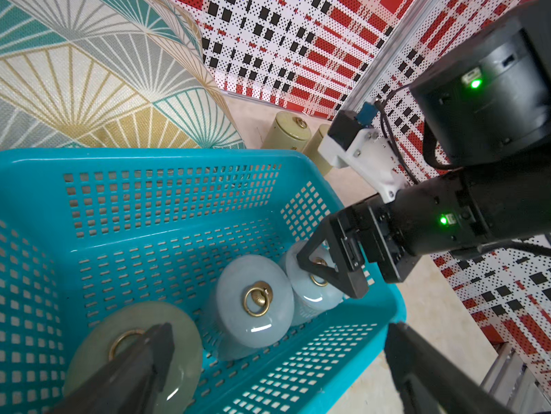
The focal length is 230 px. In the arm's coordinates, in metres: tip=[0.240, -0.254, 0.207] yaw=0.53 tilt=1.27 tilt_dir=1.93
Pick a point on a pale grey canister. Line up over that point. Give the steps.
Pale grey canister: pixel (248, 311)
Going straight down, the gripper lands at: (183, 395)
Error right in the picture: about 0.023 m
Error up in the picture: about 0.047 m
Picture right, in the arm's axes = (cos(yaw), sin(yaw)) = (cos(0.53), sin(0.53)) = (0.863, 0.506)
Picture up, in the arm's axes = (-sin(yaw), cos(yaw)) = (-0.506, 0.863)
Move = error right * picture right + error up * picture up = 0.023 * (0.863, 0.506) + 0.047 * (-0.506, 0.863) = (-0.004, 0.052) m
Target = tip + move = (0.240, -0.254) + (-0.004, 0.052) = (0.236, -0.202) m
Distance to move = sqrt((-0.004)^2 + 0.052^2) = 0.052 m
Lined up already (within 0.02 m)? 0.052 >= 0.02, so no
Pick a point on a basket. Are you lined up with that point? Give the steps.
Basket: pixel (80, 233)
Going straight down, the gripper lands at: (183, 395)
Error right in the picture: about -0.140 m
Error up in the picture: about 0.118 m
Picture right, in the arm's axes = (cos(yaw), sin(yaw)) = (cos(0.53), sin(0.53)) = (0.863, 0.506)
Picture up, in the arm's axes = (-sin(yaw), cos(yaw)) = (-0.506, 0.863)
Move = error right * picture right + error up * picture up = -0.140 * (0.863, 0.506) + 0.118 * (-0.506, 0.863) = (-0.181, 0.031) m
Target = tip + move = (0.240, -0.254) + (-0.181, 0.031) = (0.059, -0.223) m
Distance to move = sqrt((-0.181)^2 + 0.031^2) = 0.184 m
Lined up (within 0.02 m)? 0.184 >= 0.02, so no
